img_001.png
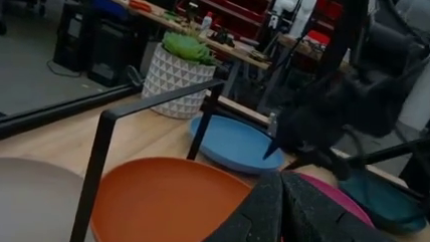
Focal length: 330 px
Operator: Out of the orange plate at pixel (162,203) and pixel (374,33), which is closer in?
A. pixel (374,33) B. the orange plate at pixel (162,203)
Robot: B. the orange plate at pixel (162,203)
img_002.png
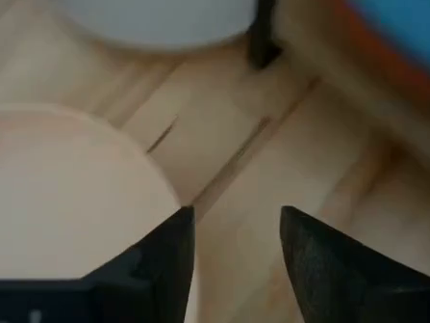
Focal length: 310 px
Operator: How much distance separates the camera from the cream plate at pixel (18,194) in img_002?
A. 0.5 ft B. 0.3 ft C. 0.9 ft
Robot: A. 0.5 ft
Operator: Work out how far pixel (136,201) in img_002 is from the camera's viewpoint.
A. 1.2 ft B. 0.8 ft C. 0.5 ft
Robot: C. 0.5 ft
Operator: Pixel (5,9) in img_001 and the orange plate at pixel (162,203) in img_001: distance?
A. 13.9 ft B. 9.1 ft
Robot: A. 13.9 ft
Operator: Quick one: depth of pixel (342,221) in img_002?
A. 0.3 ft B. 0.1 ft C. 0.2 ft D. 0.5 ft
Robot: D. 0.5 ft
